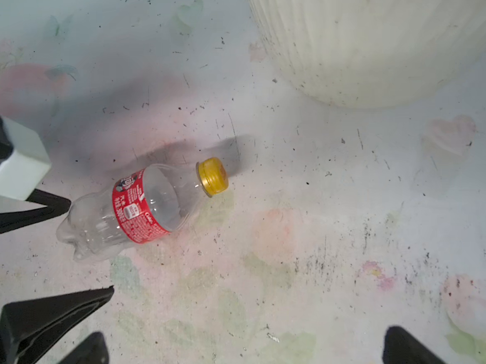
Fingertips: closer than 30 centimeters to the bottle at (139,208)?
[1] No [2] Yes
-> 2
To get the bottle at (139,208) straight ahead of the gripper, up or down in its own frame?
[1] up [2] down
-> 2
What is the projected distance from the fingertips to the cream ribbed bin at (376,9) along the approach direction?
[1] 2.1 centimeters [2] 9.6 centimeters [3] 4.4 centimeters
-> 2
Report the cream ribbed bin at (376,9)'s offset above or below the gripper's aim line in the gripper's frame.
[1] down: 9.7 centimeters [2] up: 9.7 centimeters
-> 2
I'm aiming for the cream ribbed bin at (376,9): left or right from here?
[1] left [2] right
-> 2
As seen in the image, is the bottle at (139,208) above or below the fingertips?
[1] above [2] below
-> 1
